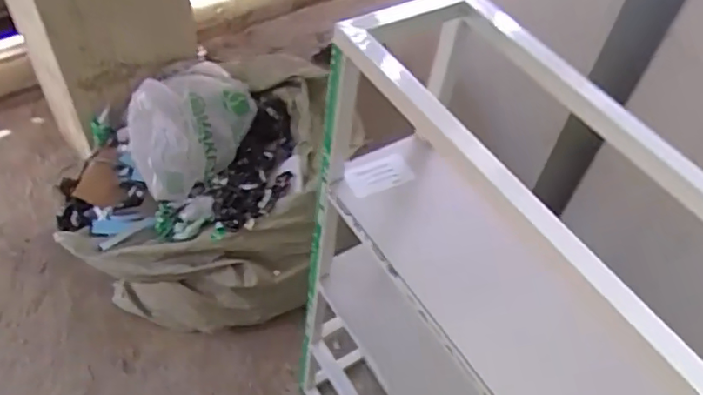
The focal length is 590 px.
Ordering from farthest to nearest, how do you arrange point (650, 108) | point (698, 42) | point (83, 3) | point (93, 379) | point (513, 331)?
point (93, 379) → point (83, 3) → point (650, 108) → point (698, 42) → point (513, 331)

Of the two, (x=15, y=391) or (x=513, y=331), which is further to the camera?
(x=15, y=391)

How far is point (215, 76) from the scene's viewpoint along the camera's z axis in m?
1.556

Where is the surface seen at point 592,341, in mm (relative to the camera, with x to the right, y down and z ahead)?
(347, 207, 853)

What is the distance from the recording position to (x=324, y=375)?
1.460 m

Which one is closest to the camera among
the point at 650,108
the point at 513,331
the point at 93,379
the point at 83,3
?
the point at 513,331

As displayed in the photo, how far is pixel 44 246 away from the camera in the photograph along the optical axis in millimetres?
1739

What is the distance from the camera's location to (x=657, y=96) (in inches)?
46.38

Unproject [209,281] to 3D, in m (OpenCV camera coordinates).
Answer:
(-0.347, 0.205, 1.448)

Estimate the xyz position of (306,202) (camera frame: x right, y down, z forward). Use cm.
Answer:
(-10.5, 1.1, 139.3)

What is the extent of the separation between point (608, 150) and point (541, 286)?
0.737 metres

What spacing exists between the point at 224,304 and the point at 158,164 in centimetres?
38.3

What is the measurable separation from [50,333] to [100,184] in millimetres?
418

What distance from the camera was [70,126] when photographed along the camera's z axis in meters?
2.083

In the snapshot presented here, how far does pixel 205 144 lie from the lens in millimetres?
1449

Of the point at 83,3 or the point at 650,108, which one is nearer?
the point at 650,108

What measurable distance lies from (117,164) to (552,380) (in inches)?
48.28

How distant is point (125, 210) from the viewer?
149.9 centimetres

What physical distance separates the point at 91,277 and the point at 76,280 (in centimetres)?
4.2

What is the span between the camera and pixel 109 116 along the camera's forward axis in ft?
5.314

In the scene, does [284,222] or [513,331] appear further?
[284,222]

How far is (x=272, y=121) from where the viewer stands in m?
1.549

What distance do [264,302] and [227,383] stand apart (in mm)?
255
